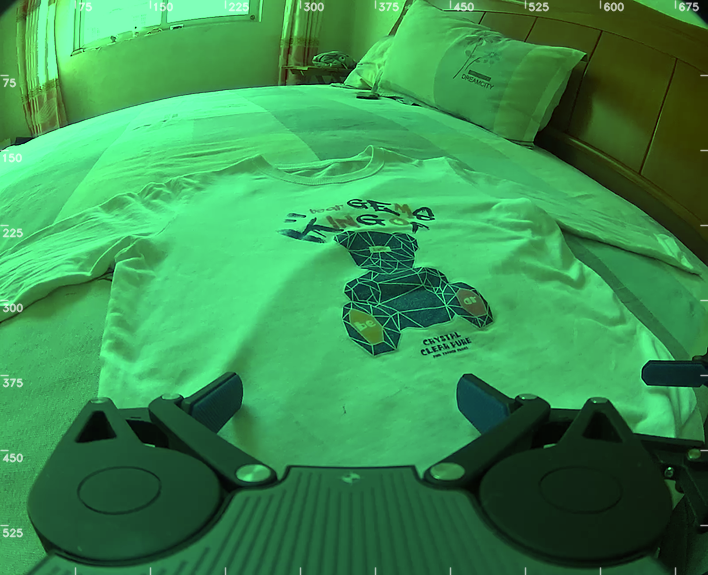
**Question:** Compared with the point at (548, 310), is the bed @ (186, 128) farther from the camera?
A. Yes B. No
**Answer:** A

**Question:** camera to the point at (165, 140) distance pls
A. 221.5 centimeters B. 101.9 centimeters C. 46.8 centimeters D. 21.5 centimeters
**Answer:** C

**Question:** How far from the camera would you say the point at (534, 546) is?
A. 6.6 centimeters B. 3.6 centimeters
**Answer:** B

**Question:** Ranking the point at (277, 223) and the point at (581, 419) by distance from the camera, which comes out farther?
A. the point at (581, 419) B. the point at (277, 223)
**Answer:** B

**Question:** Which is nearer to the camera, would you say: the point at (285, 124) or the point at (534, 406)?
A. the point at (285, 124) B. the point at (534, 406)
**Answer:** B

